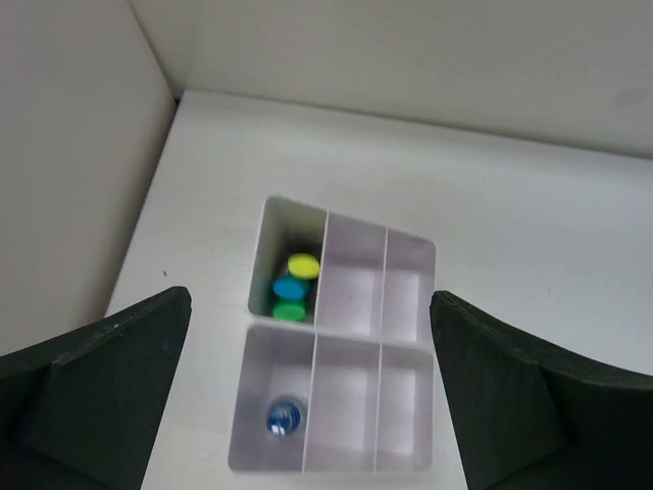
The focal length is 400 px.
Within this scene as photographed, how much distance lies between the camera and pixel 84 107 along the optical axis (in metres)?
0.35

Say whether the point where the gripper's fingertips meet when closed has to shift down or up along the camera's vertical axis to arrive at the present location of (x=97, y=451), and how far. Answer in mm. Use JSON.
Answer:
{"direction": "down", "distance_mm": 29}

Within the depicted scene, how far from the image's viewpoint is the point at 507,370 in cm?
8.7

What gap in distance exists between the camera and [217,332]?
1.324 ft

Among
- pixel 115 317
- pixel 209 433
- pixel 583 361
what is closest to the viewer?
pixel 583 361

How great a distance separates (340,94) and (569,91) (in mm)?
233

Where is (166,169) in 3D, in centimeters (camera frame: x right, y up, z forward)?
(-18.2, 9.5, 46.4)

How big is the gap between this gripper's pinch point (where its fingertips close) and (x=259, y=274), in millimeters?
152

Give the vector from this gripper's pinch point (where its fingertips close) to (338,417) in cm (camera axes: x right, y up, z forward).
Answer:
(2.0, -13.8, 22.2)

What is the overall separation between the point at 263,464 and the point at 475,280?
0.28 meters

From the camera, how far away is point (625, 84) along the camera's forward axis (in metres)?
0.37

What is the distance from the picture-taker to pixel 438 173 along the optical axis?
454mm

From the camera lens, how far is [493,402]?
0.310ft

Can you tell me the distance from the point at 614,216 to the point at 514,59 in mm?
212

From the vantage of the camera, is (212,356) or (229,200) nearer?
(212,356)

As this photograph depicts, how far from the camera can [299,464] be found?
0.28 m

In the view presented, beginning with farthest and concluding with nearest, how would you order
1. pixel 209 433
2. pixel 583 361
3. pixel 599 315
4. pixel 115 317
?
pixel 599 315, pixel 209 433, pixel 115 317, pixel 583 361

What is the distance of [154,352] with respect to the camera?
120 millimetres

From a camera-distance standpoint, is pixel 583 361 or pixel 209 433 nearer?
pixel 583 361

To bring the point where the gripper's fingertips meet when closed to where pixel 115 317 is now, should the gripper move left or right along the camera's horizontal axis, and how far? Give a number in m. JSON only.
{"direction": "left", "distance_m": 0.052}

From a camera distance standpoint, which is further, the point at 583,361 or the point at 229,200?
the point at 229,200

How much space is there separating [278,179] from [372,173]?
0.356 feet

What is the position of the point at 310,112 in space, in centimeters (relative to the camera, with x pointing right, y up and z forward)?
(-1.4, 16.8, 48.3)

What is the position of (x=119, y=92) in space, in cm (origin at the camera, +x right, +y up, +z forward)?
(-20.5, 16.1, 40.0)

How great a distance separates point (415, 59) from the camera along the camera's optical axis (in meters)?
0.39

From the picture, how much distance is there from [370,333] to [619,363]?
0.802 feet

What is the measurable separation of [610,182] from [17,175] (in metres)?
0.57
